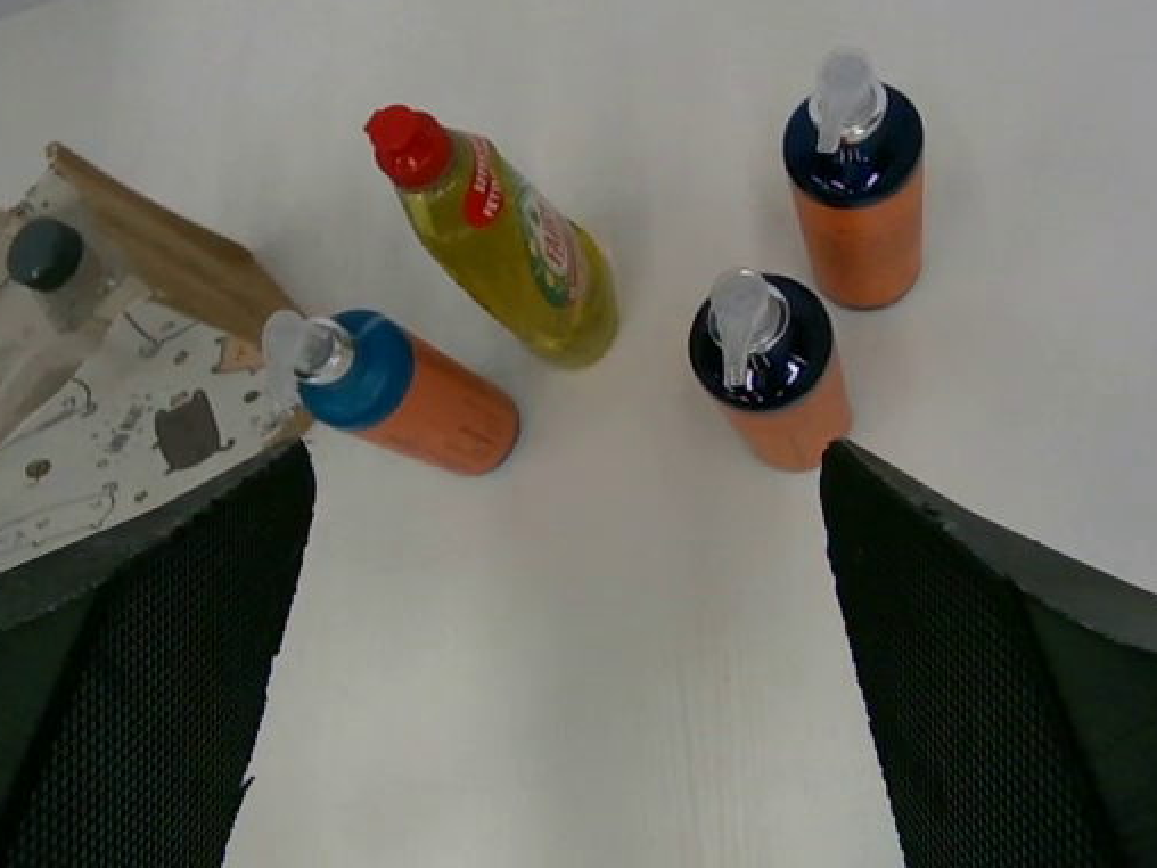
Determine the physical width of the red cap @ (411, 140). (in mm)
Something like 33mm.

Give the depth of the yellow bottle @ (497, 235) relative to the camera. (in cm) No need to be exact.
Roughly 39cm.

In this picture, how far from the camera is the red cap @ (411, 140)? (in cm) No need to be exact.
About 34cm from the camera.

